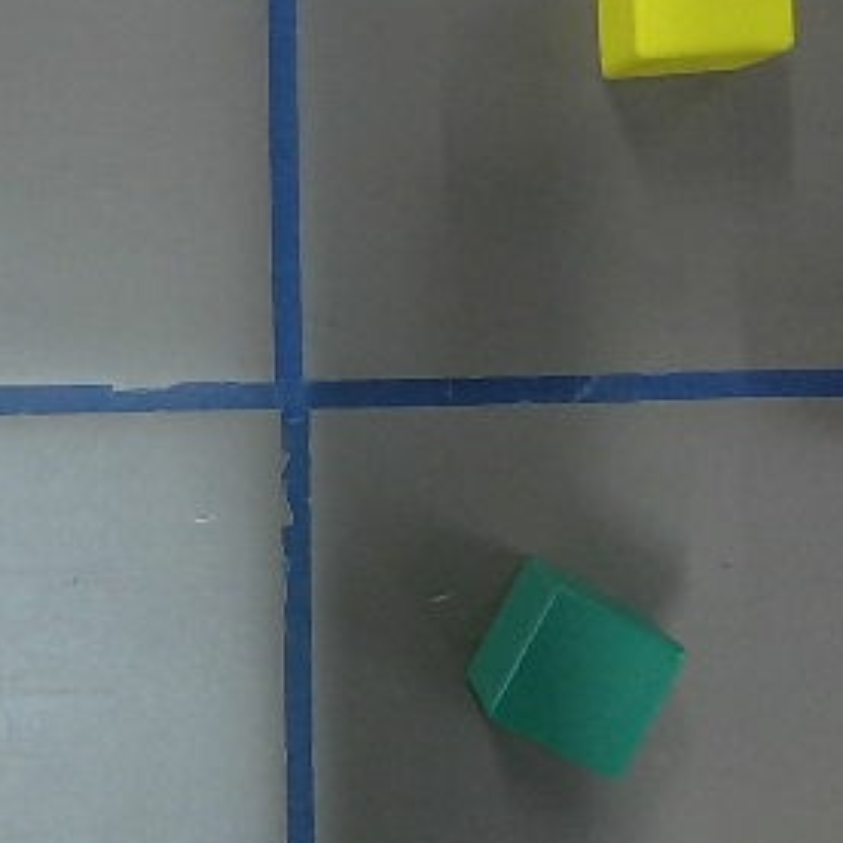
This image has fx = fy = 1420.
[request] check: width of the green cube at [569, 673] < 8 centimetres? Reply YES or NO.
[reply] YES.
